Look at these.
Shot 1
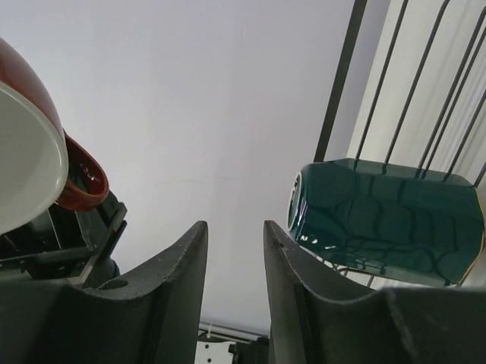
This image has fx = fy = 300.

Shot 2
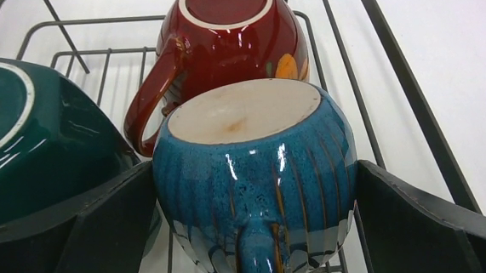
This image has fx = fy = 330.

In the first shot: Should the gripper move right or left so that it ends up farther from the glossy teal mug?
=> Left.
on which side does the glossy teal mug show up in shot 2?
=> Left.
